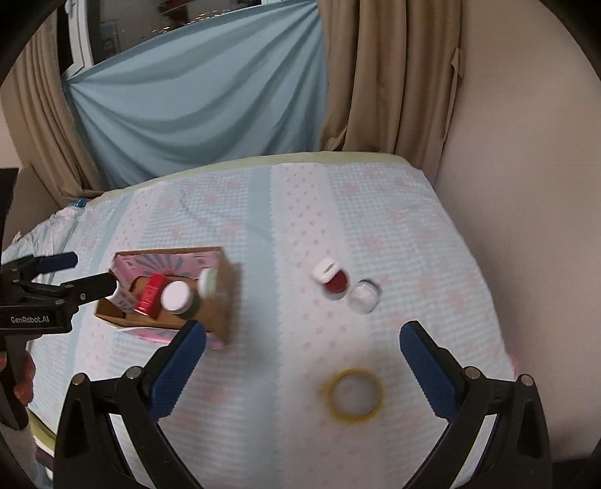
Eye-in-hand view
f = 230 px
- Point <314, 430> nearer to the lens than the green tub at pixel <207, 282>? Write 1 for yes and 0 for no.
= 1
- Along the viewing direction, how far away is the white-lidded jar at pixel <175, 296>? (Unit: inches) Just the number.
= 16.3
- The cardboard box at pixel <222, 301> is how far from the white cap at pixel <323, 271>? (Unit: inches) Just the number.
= 7.9
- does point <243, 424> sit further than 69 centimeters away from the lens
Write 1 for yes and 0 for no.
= 0
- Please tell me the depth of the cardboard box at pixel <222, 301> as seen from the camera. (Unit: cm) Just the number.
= 40.2
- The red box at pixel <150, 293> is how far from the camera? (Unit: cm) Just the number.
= 43.8
